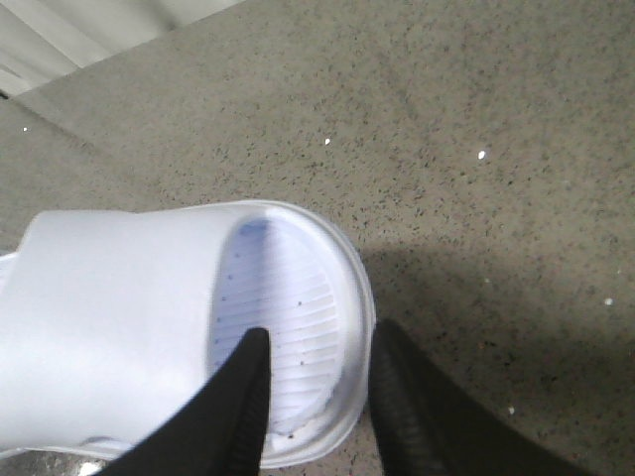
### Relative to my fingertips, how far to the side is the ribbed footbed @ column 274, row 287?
left 17 mm

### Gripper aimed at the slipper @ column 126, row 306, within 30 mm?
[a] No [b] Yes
[a] No

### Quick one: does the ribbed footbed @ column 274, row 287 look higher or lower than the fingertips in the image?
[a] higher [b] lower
[a] higher

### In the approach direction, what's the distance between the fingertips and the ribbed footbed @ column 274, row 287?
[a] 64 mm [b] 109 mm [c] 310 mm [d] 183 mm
[a] 64 mm

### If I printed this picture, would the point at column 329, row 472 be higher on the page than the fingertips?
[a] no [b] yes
[a] no

